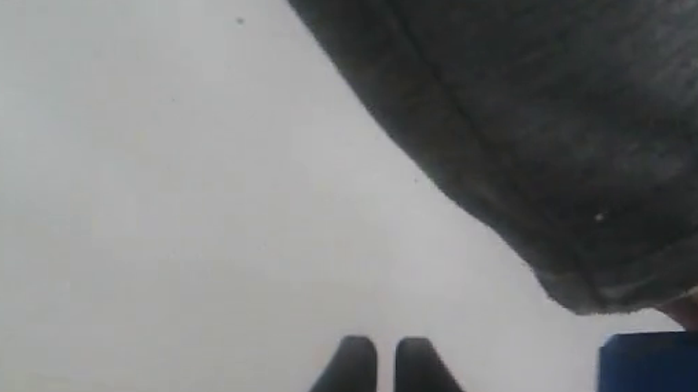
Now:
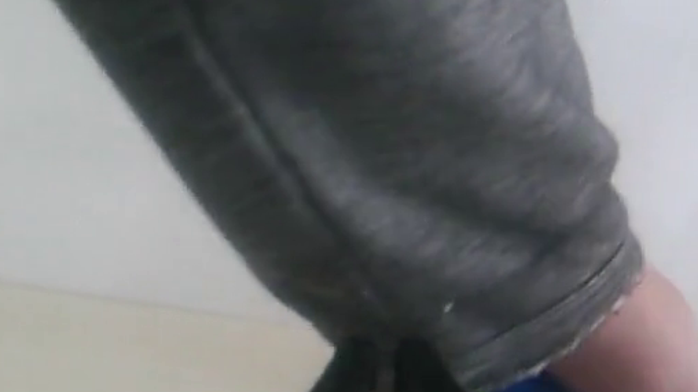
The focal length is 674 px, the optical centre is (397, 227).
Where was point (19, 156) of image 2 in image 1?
[18, 272]
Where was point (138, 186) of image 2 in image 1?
[132, 298]
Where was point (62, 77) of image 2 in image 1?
[62, 198]
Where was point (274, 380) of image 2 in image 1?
out of view
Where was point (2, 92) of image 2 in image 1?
[3, 213]
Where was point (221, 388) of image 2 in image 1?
out of view
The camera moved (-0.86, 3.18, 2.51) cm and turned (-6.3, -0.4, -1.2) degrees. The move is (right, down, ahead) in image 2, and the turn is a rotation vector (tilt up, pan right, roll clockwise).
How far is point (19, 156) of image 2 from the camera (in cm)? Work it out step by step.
Match in image 1: (18, 272)
Lens distortion: small
Corrected for the turn = (18, 272) rotated by (6.3, 0.4, 1.2) degrees = (24, 190)
Parallax in y = 190 - 156 = 34 px
Pixels from centre = 190 - 227 = -37 px
Depth = (focal length · move down - pixels from centre · move ahead) / parallax = (674 · 3.18 - (-37) · 2.51) / 34 = (2143.32 - (-92.87)) / 34 = 2236.19 / 34 = 65.8 cm
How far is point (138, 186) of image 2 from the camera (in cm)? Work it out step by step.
Match in image 1: (132, 298)
Lens distortion: small
Corrected for the turn = (132, 298) rotated by (6.3, 0.4, 1.2) degrees = (138, 218)
Parallax in y = 218 - 186 = 32 px
Pixels from centre = 218 - 227 = -9 px
Depth = (focal length · move down - pixels from centre · move ahead) / parallax = (674 · 3.18 - (-9) · 2.51) / 32 = (2143.32 - (-22.59)) / 32 = 2165.91 / 32 = 67.7 cm
